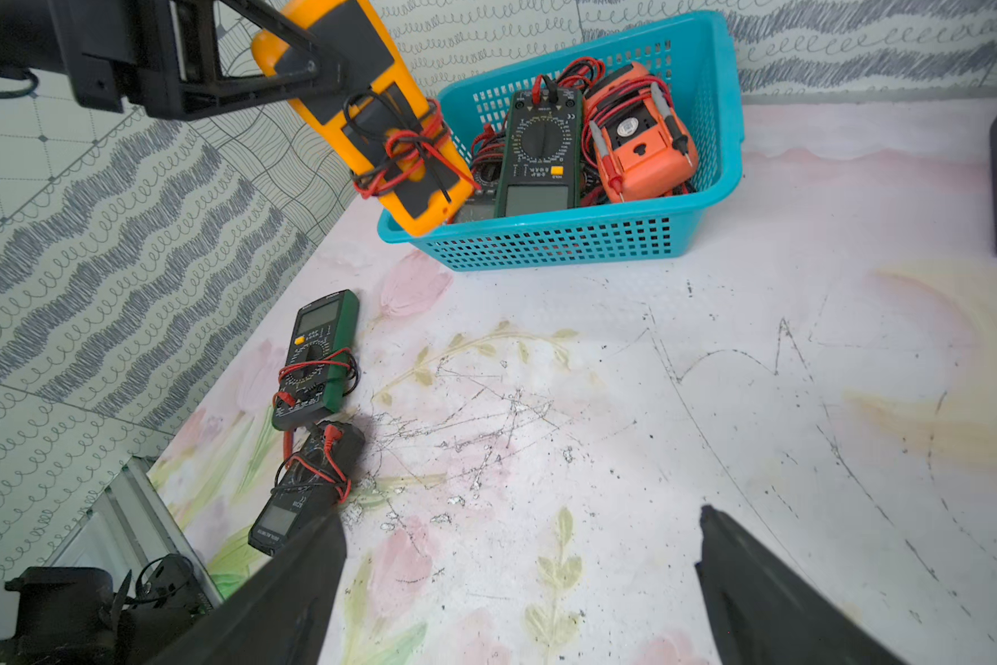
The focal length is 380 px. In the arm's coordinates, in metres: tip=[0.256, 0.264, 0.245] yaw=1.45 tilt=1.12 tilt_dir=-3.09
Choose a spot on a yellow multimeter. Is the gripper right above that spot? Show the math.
Yellow multimeter: pixel (333, 12)
Where the gripper would land: (623, 589)
Error right in the picture ≈ -0.079 m
Error up in the picture ≈ 0.219 m
Picture right, in the arm's axes = (cos(yaw), sin(yaw)) = (cos(1.45), sin(1.45)) = (0.121, 0.993)
Picture up, in the arm's axes = (-sin(yaw), cos(yaw)) = (-0.993, 0.121)
Move = error right × picture right + error up × picture up = -0.079 × (0.121, 0.993) + 0.219 × (-0.993, 0.121) = (-0.227, -0.052) m
Goal = tip + move = (0.256, 0.264) + (-0.227, -0.052) = (0.029, 0.212) m
Distance to move = √((-0.227)² + (-0.052)²) = 0.233 m
Lined up (within 0.02 m)? 0.233 ≥ 0.02, so no
